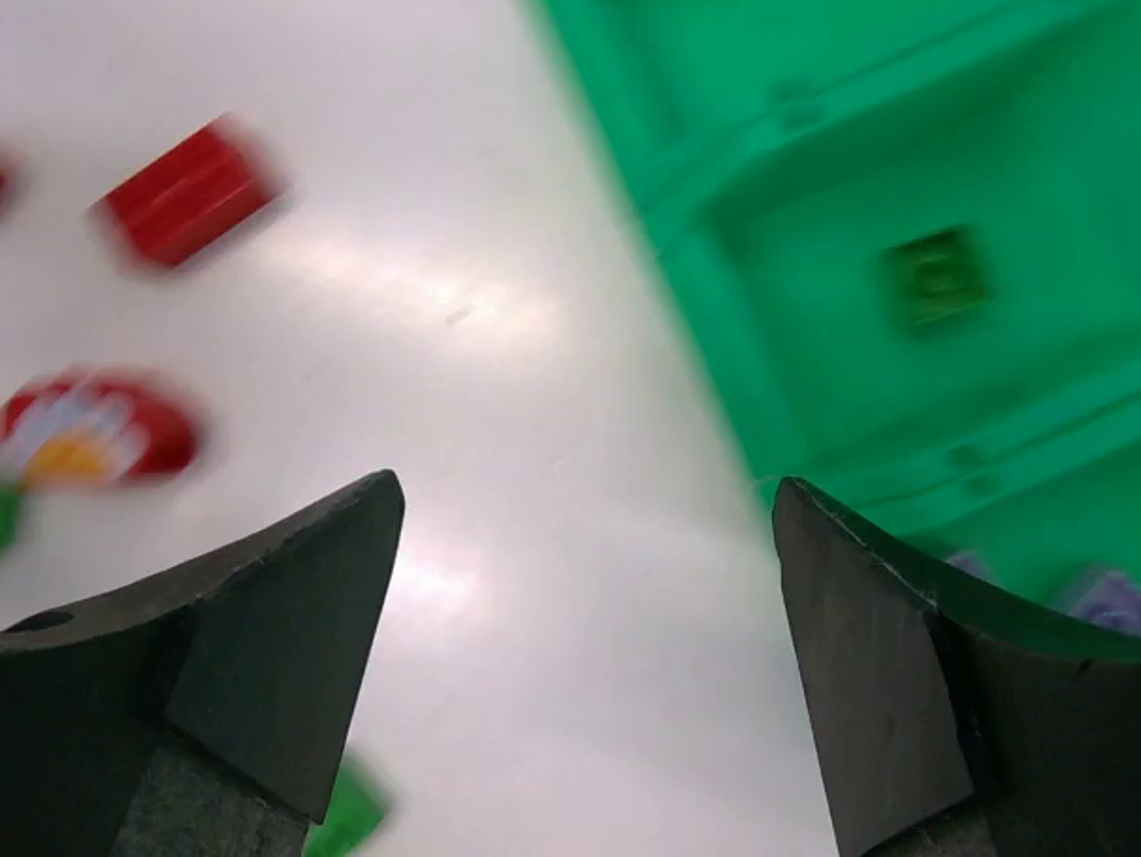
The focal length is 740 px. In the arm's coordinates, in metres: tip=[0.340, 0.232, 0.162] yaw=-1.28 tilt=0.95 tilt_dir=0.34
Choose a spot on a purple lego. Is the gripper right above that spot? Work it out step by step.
Purple lego: at (1108, 601)
Going straight down, the gripper lands at: (628, 475)
Error right in the picture ≈ 0.173 m
Error up in the picture ≈ -0.044 m
Picture right, in the arm's axes = (cos(yaw), sin(yaw)) = (cos(-1.28), sin(-1.28)) = (0.287, -0.958)
Picture up, in the arm's axes = (-sin(yaw), cos(yaw)) = (0.958, 0.287)
Move = error right × picture right + error up × picture up = 0.173 × (0.287, -0.958) + (-0.044) × (0.958, 0.287) = (0.007, -0.178) m
New position = tip + move = (0.340, 0.232) + (0.007, -0.178) = (0.347, 0.054) m
Length of the move = √(0.007² + (-0.178)²) = 0.178 m
Lined up (within 0.02 m)? 0.178 ≥ 0.02, so no
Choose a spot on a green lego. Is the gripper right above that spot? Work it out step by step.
Green lego: at (358, 808)
Going straight down, the gripper lands at: (628, 475)
Error right in the picture ≈ -0.106 m
Error up in the picture ≈ -0.131 m
Picture right, in the arm's axes = (cos(yaw), sin(yaw)) = (cos(-1.28), sin(-1.28)) = (0.287, -0.958)
Picture up, in the arm's axes = (-sin(yaw), cos(yaw)) = (0.958, 0.287)
Move = error right × picture right + error up × picture up = -0.106 × (0.287, -0.958) + (-0.131) × (0.958, 0.287) = (-0.156, 0.064) m
New position = tip + move = (0.340, 0.232) + (-0.156, 0.064) = (0.184, 0.296) m
Length of the move = √((-0.156)² + 0.064²) = 0.169 m
Lined up (within 0.02 m)? 0.169 ≥ 0.02, so no
